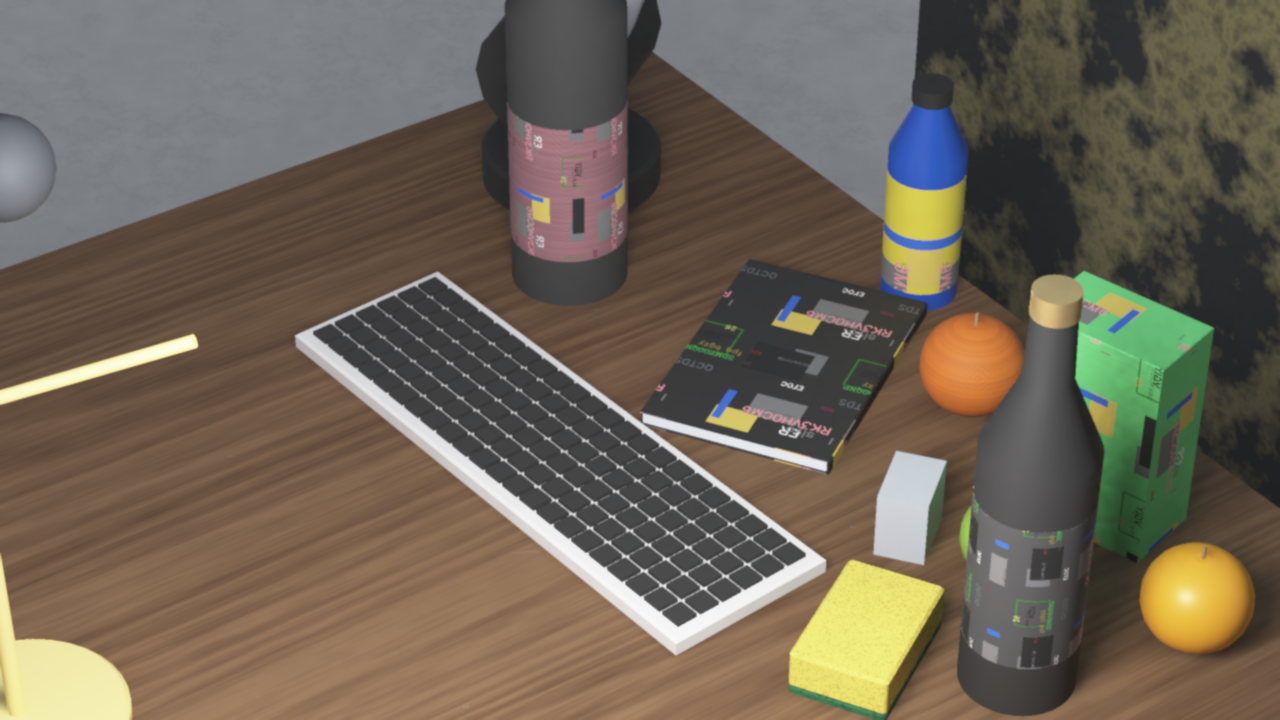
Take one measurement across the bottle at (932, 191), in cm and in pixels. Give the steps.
Real size ~ 5.7 cm
Edges: (886, 188), (964, 194)
Size in the image = sqrt((964 - 886)**2 + (194 - 188)**2) = 78 px
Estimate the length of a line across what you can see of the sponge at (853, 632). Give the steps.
Real size ~ 7.2 cm
Edges: (816, 611), (915, 668)
Size in the image = sqrt((915 - 816)**2 + (668 - 611)**2) = 114 px
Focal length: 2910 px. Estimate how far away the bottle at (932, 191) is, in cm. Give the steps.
Depth = focal length * real size / size in the image = 2910 * 5.7 / 78 = 212.7 cm
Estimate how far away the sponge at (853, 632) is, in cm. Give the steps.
Depth = focal length * real size / size in the image = 2910 * 7.2 / 114 = 183.8 cm
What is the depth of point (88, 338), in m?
2.153
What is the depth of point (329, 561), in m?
1.950
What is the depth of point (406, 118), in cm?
399.0
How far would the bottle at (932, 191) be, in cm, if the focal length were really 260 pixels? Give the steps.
Depth = focal length * real size / size in the image = 260 * 5.7 / 78 = 19.0 cm
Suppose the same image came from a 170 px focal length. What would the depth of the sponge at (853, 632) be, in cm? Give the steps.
Depth = focal length * real size / size in the image = 170 * 7.2 / 114 = 10.7 cm
